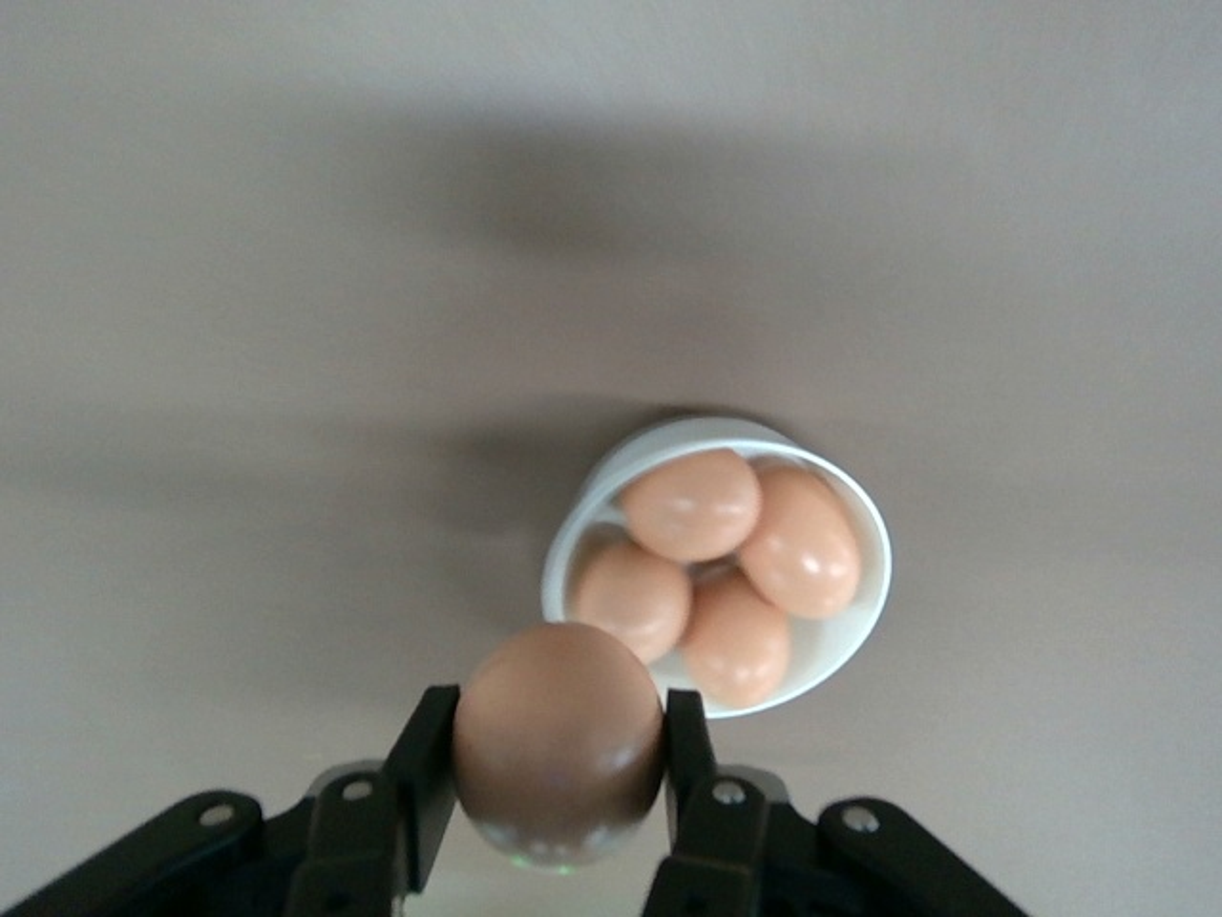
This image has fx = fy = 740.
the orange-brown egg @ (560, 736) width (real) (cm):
3.9
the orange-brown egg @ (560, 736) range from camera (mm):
132
